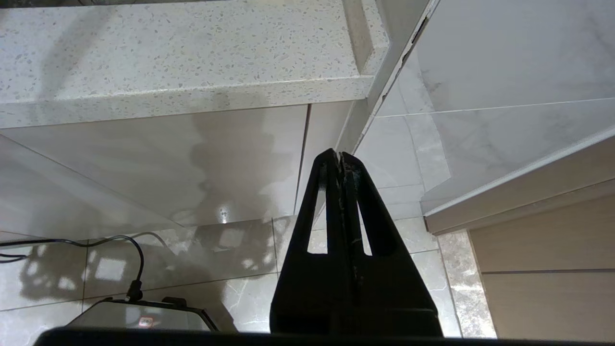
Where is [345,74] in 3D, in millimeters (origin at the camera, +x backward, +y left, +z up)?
(-283, -33, 91)

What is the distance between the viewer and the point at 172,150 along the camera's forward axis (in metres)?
0.447

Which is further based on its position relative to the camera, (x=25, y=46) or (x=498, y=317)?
(x=498, y=317)

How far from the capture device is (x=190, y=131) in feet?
1.291

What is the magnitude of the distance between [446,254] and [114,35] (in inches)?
41.41

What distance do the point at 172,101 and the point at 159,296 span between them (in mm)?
975

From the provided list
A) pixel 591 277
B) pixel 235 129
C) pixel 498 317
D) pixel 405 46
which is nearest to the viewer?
pixel 405 46

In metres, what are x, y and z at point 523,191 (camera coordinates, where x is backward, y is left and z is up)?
(-0.659, -0.456, -0.036)

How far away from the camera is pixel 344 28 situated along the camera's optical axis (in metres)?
0.300

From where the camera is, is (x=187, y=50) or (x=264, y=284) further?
(x=264, y=284)

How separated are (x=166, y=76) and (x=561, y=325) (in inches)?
38.98

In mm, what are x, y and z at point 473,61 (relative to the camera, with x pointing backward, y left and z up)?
(-270, -142, 98)

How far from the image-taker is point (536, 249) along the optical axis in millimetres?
778

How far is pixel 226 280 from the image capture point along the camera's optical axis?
105.8 cm

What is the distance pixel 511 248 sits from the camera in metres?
0.860

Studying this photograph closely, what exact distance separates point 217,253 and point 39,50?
2.904 ft

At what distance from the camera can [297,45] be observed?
11.37 inches

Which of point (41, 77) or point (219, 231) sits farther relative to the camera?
point (219, 231)

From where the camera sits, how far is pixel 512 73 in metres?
0.294

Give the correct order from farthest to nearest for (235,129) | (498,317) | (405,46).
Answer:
(498,317), (235,129), (405,46)

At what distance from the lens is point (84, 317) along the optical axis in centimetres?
78.9

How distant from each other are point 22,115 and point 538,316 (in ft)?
3.621

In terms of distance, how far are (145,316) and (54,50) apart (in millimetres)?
739
